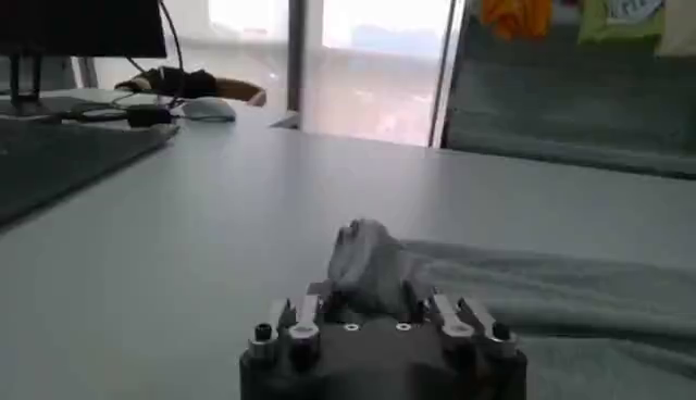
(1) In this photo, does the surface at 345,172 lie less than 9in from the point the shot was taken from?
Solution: Nope
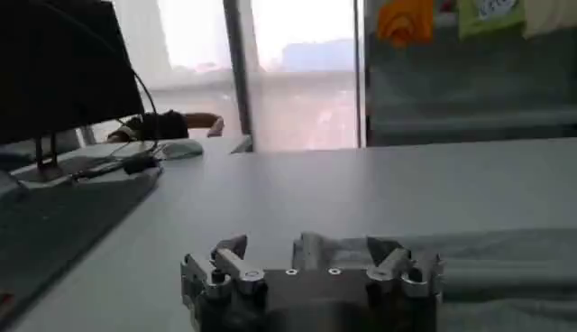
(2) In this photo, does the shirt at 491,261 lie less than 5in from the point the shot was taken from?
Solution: Nope
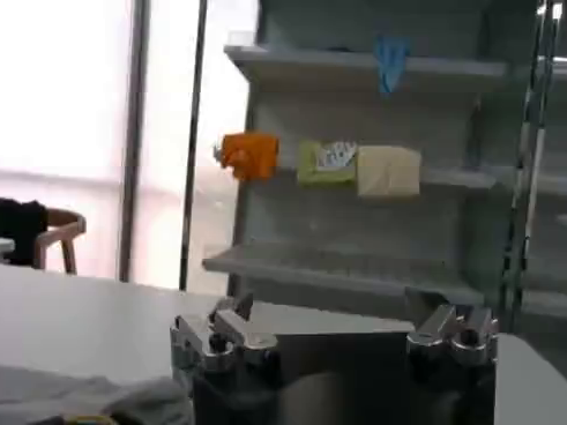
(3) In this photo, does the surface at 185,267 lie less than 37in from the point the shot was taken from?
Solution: Nope
